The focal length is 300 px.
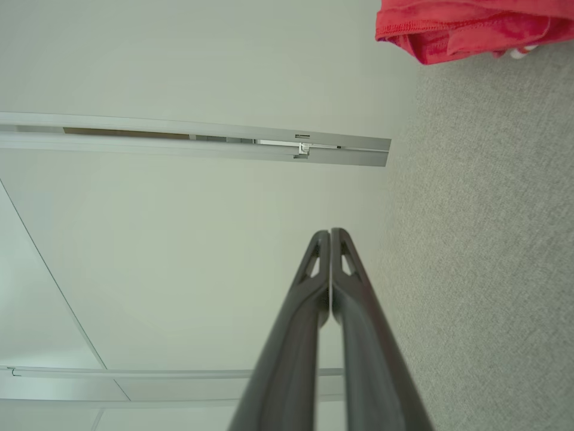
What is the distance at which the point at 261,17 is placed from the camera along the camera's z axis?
586mm

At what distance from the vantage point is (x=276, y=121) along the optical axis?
2.297 ft

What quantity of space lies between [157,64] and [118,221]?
1.478 feet

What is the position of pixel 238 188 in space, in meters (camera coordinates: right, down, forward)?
(-0.125, -0.070, 0.803)

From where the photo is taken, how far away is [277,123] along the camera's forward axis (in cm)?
70.2

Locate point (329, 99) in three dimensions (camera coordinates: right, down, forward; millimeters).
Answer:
(96, -263, 664)

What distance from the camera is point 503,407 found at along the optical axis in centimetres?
16.5

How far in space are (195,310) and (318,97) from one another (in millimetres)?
830

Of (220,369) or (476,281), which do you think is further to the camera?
(220,369)

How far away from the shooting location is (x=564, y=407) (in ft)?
0.42

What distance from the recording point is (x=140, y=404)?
1369mm

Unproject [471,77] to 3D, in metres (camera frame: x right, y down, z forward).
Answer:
(0.140, -0.106, 0.209)

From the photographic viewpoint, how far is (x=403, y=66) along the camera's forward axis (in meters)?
0.61

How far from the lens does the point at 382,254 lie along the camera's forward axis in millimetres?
396

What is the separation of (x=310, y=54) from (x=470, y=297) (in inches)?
22.93

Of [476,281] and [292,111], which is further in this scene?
[292,111]

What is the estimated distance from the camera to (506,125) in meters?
0.17

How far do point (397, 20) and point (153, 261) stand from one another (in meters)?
0.94

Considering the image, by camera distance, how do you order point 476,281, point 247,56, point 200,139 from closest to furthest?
point 476,281 → point 247,56 → point 200,139

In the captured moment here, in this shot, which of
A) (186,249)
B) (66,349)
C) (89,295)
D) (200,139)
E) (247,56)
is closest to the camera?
(247,56)

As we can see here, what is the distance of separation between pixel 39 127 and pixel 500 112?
0.93 metres

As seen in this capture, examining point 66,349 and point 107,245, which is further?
point 66,349

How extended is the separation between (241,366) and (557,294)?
1.32 m
